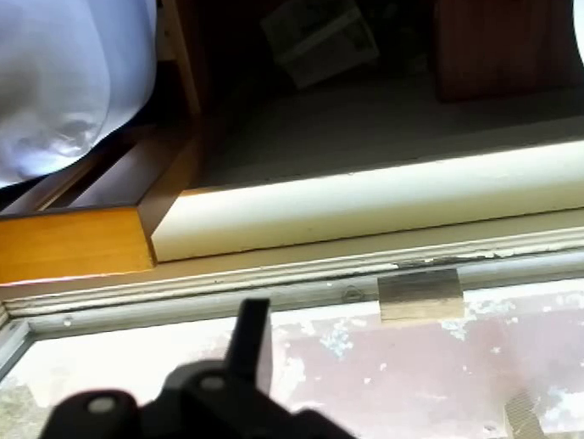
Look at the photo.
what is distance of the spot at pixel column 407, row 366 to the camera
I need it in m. 0.728 m
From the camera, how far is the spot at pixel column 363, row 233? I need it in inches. 31.2 in
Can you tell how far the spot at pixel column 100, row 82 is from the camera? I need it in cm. 66.8 cm
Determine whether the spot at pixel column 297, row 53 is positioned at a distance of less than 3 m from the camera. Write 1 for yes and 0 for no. 1
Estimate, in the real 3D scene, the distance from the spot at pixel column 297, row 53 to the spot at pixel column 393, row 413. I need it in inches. 34.0 in
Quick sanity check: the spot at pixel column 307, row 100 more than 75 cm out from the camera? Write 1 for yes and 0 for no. 1
